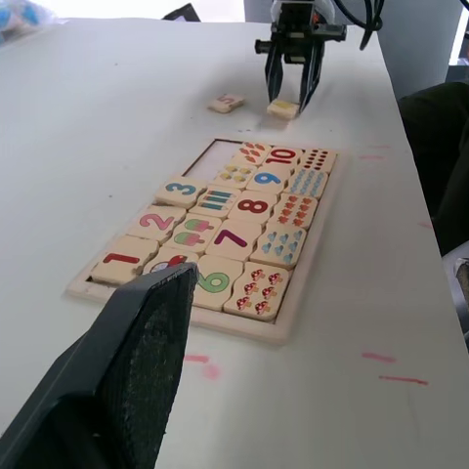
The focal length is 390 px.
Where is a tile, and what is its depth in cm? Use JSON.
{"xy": [256, 298], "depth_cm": 20.7}
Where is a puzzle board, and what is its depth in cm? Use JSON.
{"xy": [243, 214], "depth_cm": 26.2}
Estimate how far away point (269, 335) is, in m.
0.192
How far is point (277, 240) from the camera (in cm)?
24.2
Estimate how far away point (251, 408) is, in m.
0.165
